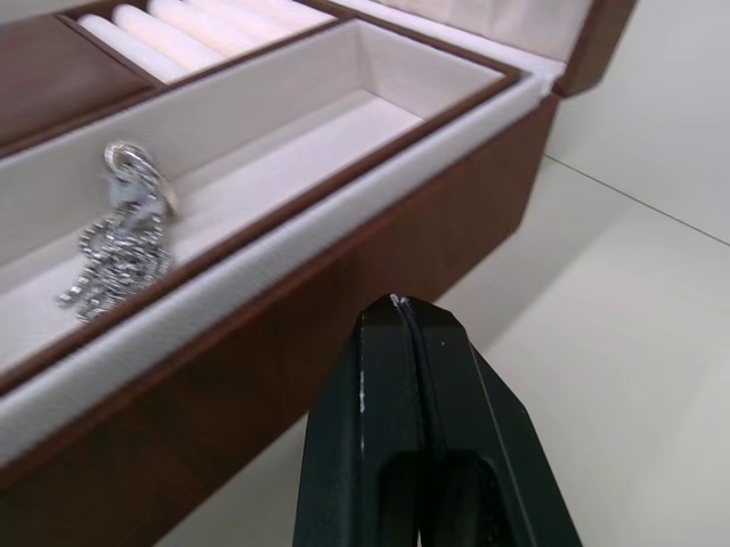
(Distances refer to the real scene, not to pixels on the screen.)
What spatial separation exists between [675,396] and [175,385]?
12.3cm

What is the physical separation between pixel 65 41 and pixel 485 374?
16.6cm

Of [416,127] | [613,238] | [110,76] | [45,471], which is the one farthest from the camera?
[613,238]

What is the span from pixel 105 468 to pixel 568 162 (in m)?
0.191

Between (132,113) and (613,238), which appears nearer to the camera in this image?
(132,113)

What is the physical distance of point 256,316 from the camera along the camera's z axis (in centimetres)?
8.1

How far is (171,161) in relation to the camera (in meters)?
0.127

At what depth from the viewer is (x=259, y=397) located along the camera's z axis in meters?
0.096

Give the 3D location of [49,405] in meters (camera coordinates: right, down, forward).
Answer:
(-0.047, 0.020, 0.065)

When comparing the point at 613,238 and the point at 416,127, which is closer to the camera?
the point at 416,127

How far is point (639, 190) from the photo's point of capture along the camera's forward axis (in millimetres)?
175

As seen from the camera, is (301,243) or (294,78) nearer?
(301,243)

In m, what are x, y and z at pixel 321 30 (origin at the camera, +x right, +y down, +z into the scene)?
(-0.015, -0.079, 0.145)

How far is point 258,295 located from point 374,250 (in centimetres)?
2.8

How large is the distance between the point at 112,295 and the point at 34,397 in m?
0.044

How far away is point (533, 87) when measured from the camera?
11.7 centimetres

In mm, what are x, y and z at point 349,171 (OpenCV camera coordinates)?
(-3, -21, 91)

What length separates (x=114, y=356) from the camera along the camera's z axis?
2.71 inches

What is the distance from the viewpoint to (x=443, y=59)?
0.445 feet

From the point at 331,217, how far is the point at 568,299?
0.092 m

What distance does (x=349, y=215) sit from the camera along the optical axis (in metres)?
0.090

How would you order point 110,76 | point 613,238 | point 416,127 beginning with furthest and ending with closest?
point 613,238
point 110,76
point 416,127

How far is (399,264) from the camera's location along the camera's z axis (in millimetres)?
110
